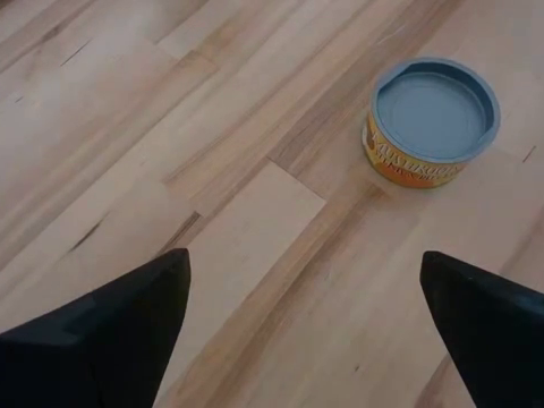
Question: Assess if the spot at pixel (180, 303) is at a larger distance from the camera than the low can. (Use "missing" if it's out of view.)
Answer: Nope.

